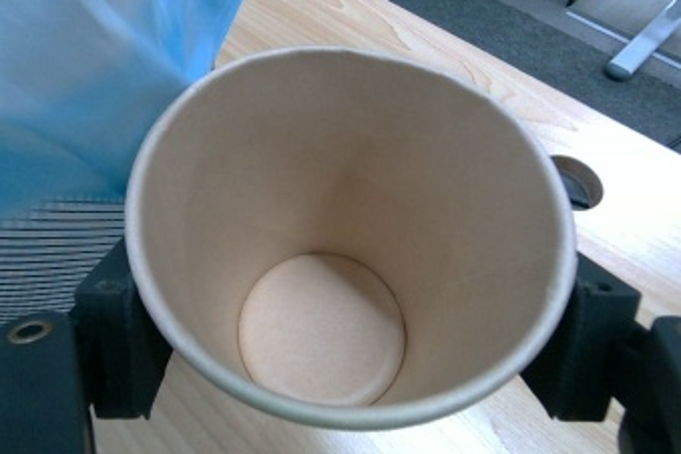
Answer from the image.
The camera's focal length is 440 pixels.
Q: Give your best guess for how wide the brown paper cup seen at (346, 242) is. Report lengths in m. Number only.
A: 0.074
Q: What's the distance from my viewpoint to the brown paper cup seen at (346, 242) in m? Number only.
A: 0.168
